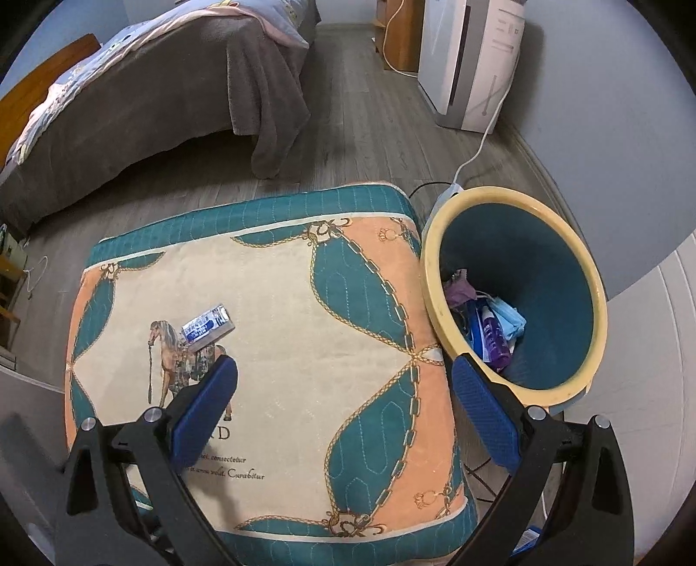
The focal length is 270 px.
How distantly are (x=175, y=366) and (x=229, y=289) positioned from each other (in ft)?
0.351

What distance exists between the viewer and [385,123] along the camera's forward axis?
805 millimetres

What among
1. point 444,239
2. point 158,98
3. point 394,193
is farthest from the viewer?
point 158,98

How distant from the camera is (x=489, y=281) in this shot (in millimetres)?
421

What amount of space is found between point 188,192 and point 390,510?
34.34 inches

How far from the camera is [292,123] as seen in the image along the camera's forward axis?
67.8 cm

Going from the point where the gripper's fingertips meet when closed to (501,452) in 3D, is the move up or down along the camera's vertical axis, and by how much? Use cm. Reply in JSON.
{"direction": "down", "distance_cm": 1.7}

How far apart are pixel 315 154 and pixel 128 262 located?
605 millimetres

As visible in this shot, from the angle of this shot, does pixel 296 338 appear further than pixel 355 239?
No

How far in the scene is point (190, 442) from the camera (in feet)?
0.208

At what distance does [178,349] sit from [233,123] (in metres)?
0.534

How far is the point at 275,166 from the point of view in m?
0.684

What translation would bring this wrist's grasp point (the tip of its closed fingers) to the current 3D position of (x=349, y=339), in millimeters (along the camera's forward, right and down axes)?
(112, 4, 13)

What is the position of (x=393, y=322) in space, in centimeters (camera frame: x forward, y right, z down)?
(24.3, 4.6, 3.5)

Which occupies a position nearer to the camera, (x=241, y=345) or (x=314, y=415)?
(x=314, y=415)

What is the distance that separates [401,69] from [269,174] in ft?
3.537

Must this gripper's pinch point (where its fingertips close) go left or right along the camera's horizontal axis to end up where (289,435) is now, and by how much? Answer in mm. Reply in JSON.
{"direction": "left", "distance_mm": 49}

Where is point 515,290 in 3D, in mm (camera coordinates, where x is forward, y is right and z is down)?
(390, 291, 9)

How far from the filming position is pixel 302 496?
17.8 cm

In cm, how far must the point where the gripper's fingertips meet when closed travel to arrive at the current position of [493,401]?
7.4

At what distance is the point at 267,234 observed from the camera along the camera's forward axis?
0.295 meters

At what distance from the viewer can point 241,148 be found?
76.1 cm

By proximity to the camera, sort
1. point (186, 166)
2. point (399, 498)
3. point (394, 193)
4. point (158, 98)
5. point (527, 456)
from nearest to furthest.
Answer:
point (527, 456) < point (399, 498) < point (394, 193) < point (158, 98) < point (186, 166)

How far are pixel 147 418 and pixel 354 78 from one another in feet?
4.727

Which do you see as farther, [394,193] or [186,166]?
[186,166]

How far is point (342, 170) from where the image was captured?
0.688 m

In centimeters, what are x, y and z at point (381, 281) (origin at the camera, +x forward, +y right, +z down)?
(26.5, 3.7, -0.4)
